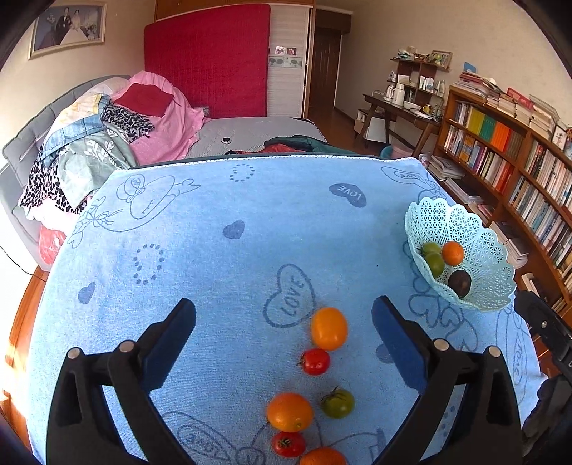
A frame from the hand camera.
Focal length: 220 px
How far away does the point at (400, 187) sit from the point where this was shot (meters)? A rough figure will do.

0.41 meters

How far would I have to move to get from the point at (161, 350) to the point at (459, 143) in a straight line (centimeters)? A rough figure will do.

197 centimeters

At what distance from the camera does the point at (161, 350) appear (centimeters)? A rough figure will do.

7 centimeters

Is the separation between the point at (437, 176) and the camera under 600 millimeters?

No

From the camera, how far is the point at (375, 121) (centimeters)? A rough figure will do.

238 centimeters

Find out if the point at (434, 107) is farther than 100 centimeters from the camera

Yes

